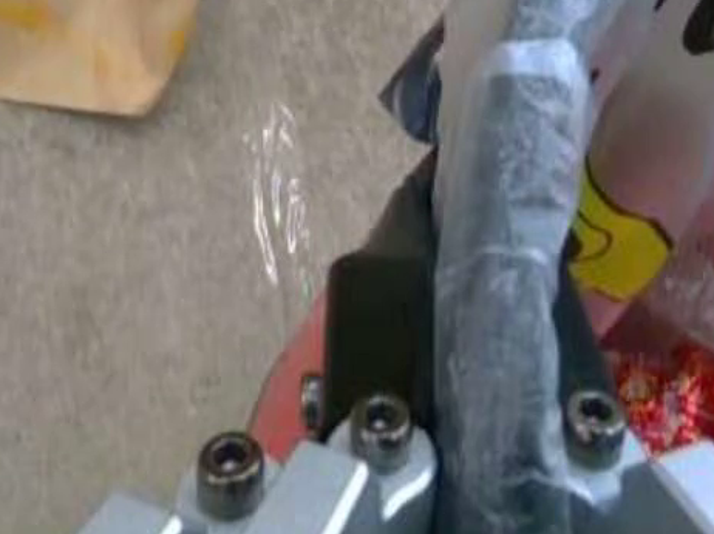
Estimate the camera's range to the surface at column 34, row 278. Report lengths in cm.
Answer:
44.9 centimeters
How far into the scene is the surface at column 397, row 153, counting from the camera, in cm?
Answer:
55.4 centimeters
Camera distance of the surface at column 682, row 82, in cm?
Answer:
15.5 centimeters
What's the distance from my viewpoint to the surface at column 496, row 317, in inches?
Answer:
3.8 inches
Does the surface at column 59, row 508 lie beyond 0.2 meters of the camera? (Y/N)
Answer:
Y
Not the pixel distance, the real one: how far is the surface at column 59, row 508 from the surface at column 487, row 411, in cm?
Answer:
37.1 centimeters
